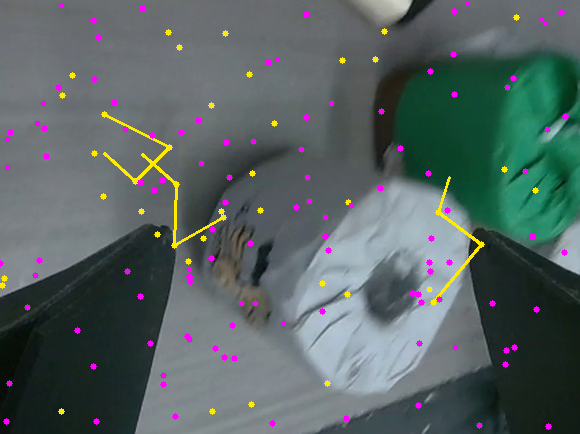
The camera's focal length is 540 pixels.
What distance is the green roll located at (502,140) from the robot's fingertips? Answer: approx 18.2 centimeters
